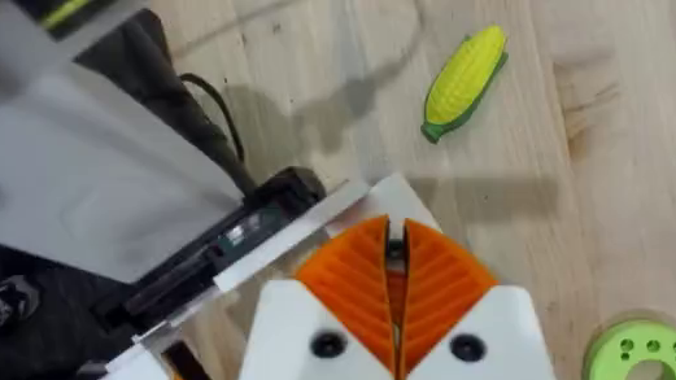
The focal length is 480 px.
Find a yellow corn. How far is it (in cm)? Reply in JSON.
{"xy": [465, 78], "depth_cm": 33.3}
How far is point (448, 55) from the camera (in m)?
0.36
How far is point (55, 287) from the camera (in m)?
1.30
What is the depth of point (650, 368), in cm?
37.7
